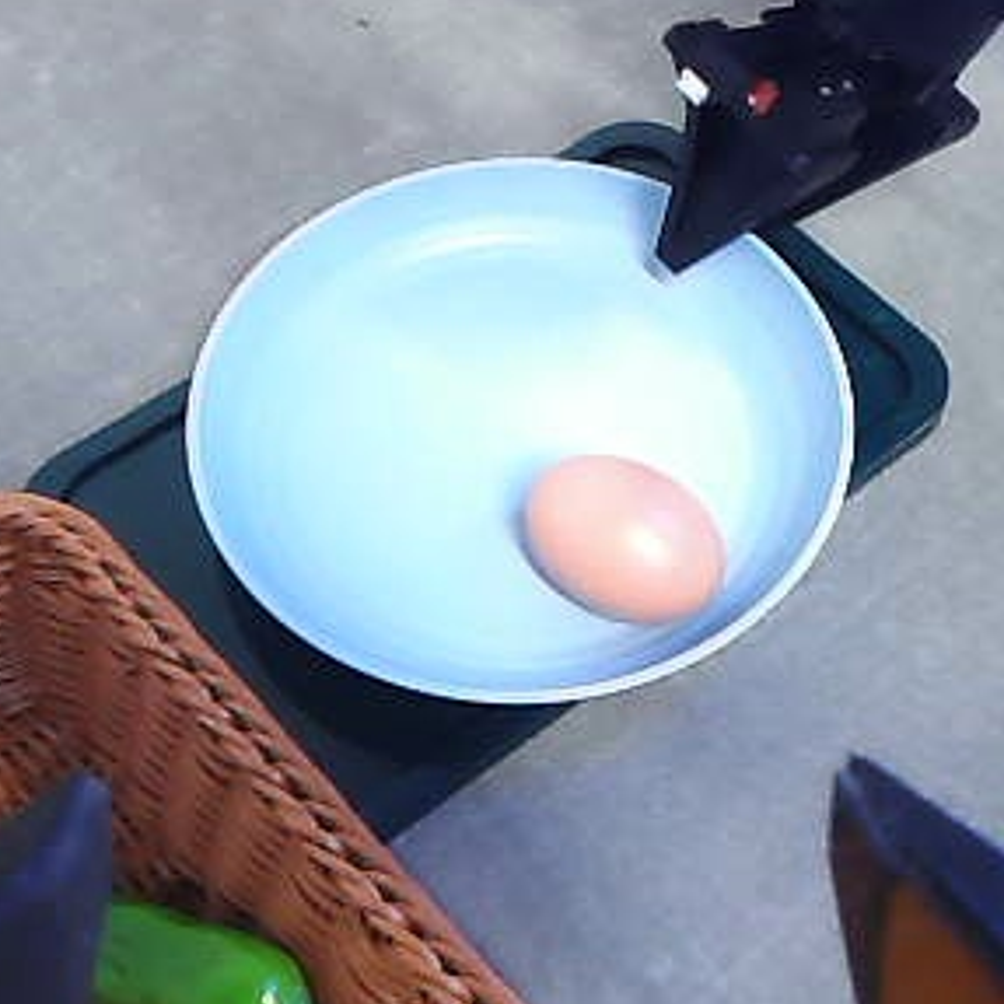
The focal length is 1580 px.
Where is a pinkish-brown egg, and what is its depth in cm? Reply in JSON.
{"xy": [624, 540], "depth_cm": 46.4}
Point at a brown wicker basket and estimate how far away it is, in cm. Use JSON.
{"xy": [1, 645], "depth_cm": 44.3}
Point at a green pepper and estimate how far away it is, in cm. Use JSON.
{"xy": [211, 995], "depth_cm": 37.1}
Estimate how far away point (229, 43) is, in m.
0.628
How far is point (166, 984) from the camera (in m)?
0.376
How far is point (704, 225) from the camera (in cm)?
50.2
